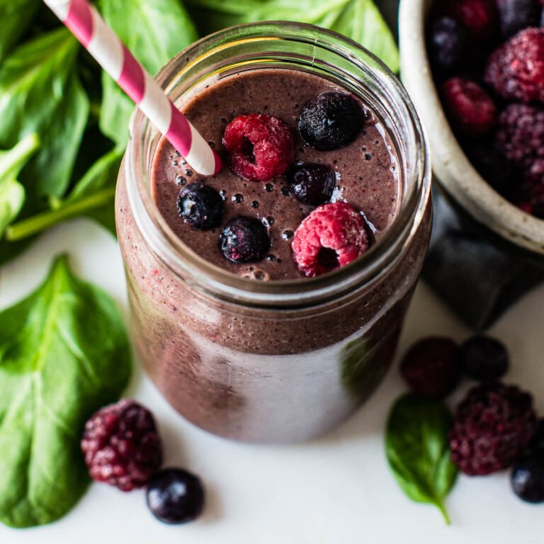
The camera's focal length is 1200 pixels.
**How much jaw opening does the blueberry @ (331, 120) require? Give it in millimeters. Reply in plain English.**
Around 17 millimeters, I'd say.

**is the leafy green @ (421, 450) thinner than 40 millimeters across**
Yes

**Quick question, how long is the leafy green @ (421, 450)? Give it in millimeters. Reply in plain English.**
My estimate is 42 millimeters.

**With the gripper opened to 30 millimeters, will the jar rim @ (302, 285) fit between the fingers?**
No

**How wide should I open the fingers to get around the red raspberry @ (329, 239)? Give it in millimeters. Reply in plain English.**
It measures about 19 millimeters.

**Before the grasp: does the glass mason jar fit within a 100 millimeters grip aperture?**
Yes

